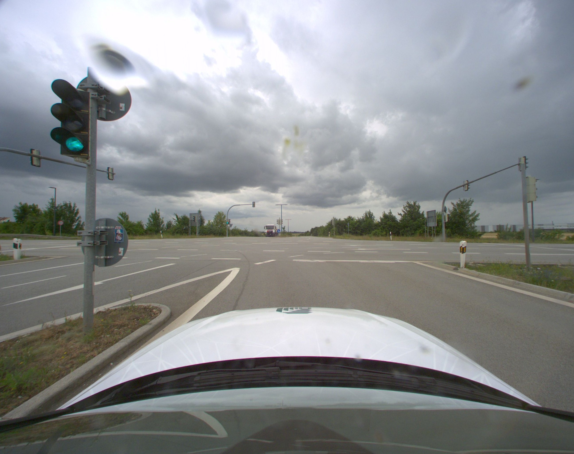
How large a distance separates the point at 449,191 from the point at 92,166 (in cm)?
2900

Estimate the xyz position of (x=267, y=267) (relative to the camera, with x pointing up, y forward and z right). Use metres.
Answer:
(-1.59, 8.27, -0.92)

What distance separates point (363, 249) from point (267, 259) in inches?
320

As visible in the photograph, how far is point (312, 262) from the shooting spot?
955 centimetres

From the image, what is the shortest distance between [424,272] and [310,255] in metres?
5.92

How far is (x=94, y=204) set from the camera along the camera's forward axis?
3168 millimetres

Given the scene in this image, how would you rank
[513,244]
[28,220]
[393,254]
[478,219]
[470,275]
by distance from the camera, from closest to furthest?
[470,275]
[393,254]
[513,244]
[478,219]
[28,220]

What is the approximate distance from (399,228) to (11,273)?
1688 inches

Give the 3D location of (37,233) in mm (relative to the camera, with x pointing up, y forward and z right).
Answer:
(-1158, 33547, -39632)

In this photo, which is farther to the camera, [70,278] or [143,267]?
[143,267]

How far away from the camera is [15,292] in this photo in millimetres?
5413

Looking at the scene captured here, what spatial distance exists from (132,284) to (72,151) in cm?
422

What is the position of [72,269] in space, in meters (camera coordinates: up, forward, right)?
(-1.63, 8.06, -8.20)

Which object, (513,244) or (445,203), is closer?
(513,244)

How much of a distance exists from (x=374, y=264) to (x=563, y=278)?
4908 mm

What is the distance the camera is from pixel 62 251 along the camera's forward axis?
13894 millimetres

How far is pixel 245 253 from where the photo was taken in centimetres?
1249

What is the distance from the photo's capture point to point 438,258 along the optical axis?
10.5 metres

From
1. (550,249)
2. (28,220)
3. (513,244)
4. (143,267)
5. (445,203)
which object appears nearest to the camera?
(143,267)

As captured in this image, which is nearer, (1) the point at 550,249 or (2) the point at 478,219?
(1) the point at 550,249

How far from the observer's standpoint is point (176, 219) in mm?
42561

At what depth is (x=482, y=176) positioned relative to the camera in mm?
19295

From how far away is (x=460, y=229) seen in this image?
31.5m
